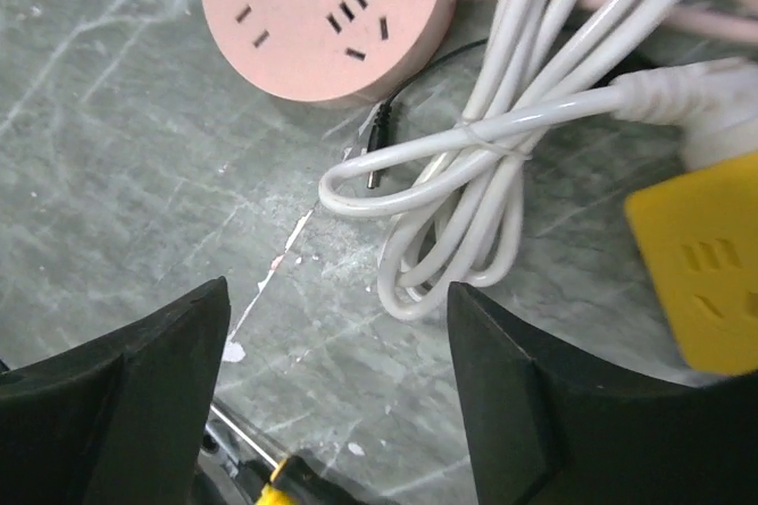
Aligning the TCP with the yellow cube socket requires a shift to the right.
